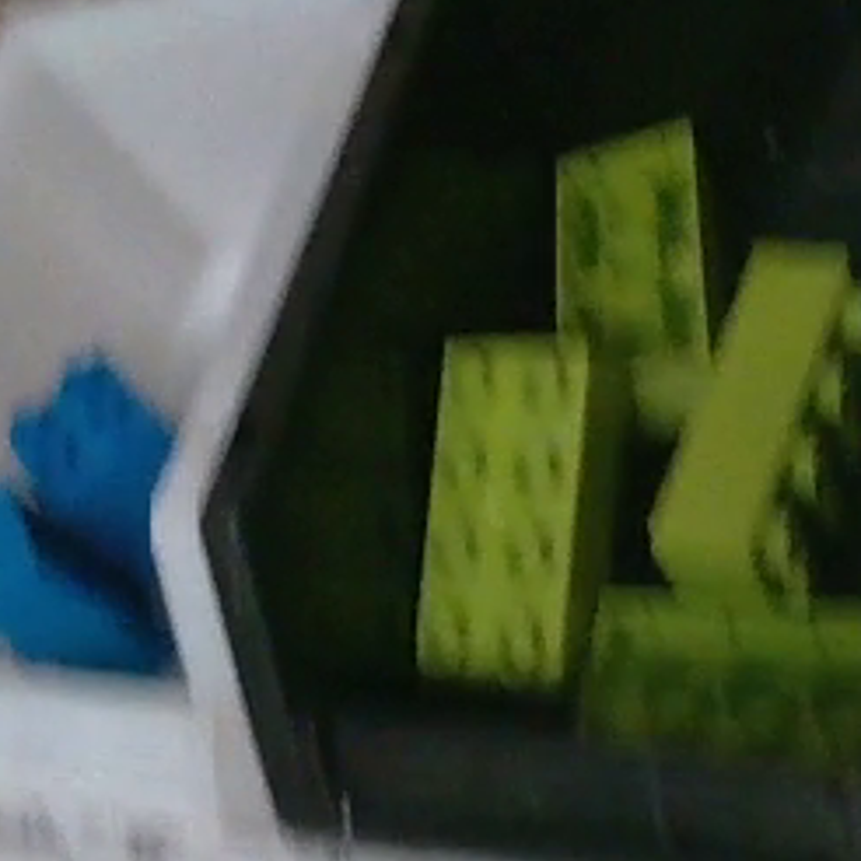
Two boxes are each made to snugly fit one item, the black bin seen at (x=813, y=8) or the green brick seen at (x=533, y=411). Which box is made for the green brick seen at (x=533, y=411), the smaller box or the bigger box? the smaller box
If someone wrote a minus sign in front of their answer for the length of the black bin seen at (x=813, y=8) minus the length of the green brick seen at (x=533, y=411), did they err? yes
